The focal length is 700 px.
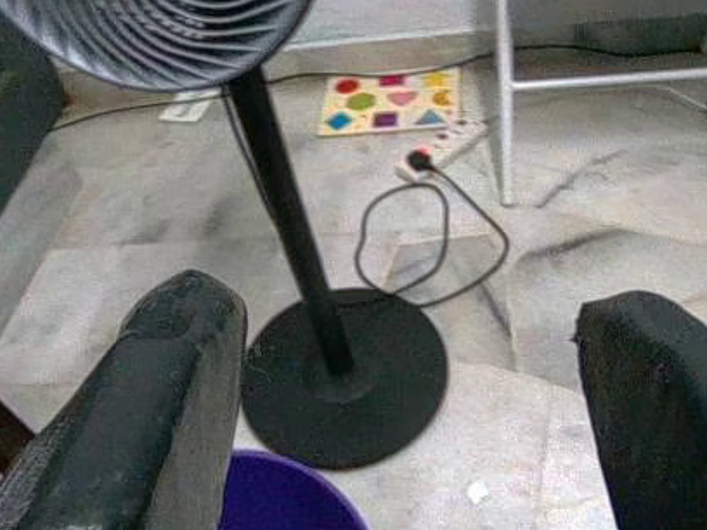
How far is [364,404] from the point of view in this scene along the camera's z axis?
36.37 inches

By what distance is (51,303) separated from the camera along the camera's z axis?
1178 mm

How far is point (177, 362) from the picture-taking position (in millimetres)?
71

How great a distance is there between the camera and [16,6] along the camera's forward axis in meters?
0.488

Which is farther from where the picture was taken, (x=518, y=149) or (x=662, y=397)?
(x=518, y=149)

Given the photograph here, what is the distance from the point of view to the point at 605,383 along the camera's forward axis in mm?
94

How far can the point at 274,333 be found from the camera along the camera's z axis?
40.40 inches

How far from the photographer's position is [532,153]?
121.3cm

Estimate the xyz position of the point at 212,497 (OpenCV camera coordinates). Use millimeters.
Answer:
(-16, 27, 80)

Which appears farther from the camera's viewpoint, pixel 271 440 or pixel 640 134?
pixel 640 134

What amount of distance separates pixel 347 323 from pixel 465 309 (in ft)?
0.561

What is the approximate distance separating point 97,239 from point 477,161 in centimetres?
68.4

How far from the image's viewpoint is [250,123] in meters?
0.680

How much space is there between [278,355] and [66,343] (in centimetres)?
36.4

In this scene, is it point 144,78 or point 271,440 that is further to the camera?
point 271,440

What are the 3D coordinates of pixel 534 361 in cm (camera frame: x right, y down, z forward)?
(24.1, 12.9, 94.4)

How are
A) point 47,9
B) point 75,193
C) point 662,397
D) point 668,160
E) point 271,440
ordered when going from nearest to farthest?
point 662,397 < point 47,9 < point 271,440 < point 668,160 < point 75,193

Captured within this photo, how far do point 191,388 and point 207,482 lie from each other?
0.014 metres

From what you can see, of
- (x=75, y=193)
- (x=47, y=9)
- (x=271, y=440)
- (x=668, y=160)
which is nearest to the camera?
(x=47, y=9)

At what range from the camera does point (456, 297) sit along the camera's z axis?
1037mm

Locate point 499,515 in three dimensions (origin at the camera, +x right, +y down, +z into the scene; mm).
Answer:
(170, 293, 820)

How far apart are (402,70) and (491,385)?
755mm

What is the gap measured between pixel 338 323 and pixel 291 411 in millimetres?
143
